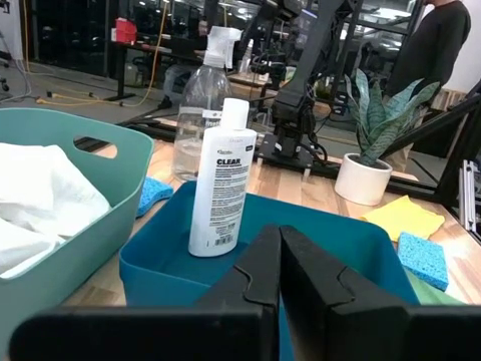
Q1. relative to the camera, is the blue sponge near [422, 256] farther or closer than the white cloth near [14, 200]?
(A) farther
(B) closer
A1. (A)

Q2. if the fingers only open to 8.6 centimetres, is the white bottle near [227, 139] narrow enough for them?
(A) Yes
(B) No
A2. (A)

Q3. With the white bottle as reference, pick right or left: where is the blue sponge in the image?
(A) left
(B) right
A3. (B)

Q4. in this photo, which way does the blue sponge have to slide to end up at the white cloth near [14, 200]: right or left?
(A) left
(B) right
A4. (A)

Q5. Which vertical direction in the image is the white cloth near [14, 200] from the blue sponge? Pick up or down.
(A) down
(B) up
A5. (B)

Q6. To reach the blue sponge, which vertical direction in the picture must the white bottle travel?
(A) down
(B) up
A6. (A)

